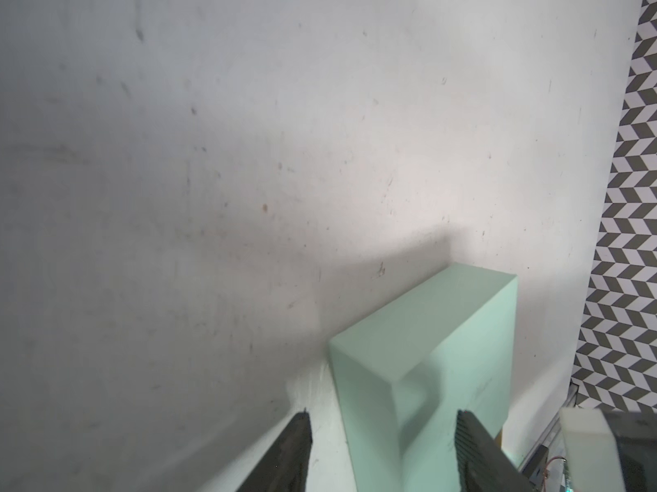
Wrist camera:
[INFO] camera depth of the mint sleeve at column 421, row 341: 9 cm
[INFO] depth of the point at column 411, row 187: 12 cm
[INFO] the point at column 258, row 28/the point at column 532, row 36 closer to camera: the point at column 258, row 28
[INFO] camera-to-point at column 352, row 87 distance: 10 cm
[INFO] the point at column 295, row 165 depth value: 9 cm
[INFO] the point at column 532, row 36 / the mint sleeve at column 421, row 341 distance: 22 cm
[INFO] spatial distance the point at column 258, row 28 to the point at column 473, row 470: 13 cm
